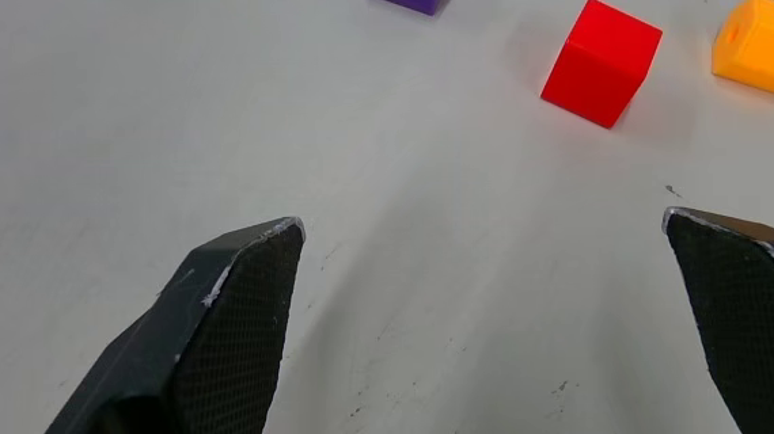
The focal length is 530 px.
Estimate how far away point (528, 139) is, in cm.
19.6
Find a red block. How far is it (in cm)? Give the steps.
Pixel: (600, 61)
Opposite edges: (579, 115), (626, 14)
Size in pixels = √((626 - 579)² + (115 - 14)²) = 111 px
True size ≈ 4.0 cm
Depth = focal length × true size / size in pixels = 530 × 4.0 / 111 = 19.1 cm
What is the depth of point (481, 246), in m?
0.167
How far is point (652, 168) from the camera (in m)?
0.197
